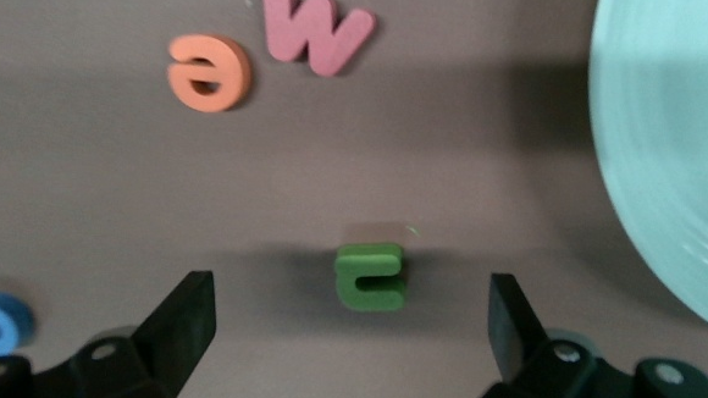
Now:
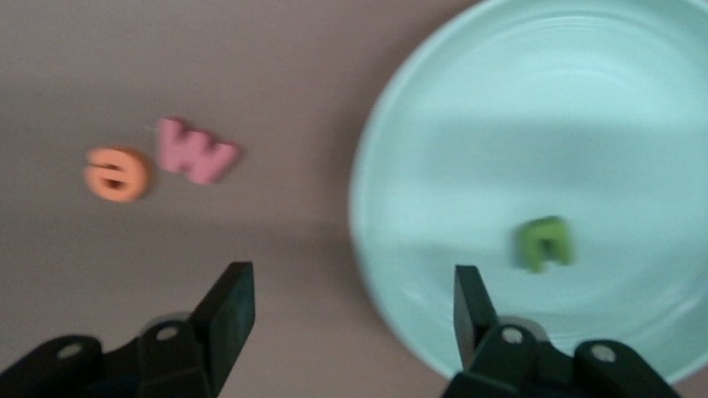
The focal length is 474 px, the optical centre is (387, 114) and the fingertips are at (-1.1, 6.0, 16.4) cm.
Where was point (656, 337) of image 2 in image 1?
out of view
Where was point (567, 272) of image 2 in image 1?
out of view
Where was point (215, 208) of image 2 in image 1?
[347, 112]
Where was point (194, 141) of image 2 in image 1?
[313, 12]
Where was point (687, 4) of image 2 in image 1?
out of view
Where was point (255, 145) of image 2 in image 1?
[398, 14]
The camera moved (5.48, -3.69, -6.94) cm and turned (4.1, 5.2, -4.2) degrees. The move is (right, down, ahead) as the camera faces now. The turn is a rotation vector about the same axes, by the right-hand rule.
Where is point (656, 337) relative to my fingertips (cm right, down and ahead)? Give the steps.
Same point in image 1: out of view, so can't triangulate
Depth by eye: about 23.1 cm
Right of the camera: about 13.3 cm
Down from the camera: about 11.0 cm
Offset = (right, down, depth) - fingertips = (13.3, 11.0, 23.1) - (-1.1, 6.0, 16.4) = (14.4, 5.0, 6.7) cm
Between the fingers? no
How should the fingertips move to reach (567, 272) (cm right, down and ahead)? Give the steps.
Same point in image 1: out of view, so can't triangulate
Depth by eye: about 23.3 cm
Right of the camera = (x - centre x) * depth / focal length = (567 - 387) * 23.3 / 474 = 8.8 cm
Down from the camera = (y - centre y) * depth / focal length = (272 - 114) * 23.3 / 474 = 7.8 cm
Offset = (right, down, depth) - fingertips = (8.8, 7.8, 23.3) - (-1.1, 6.0, 16.4) = (9.9, 1.8, 6.9) cm
Between the fingers? no
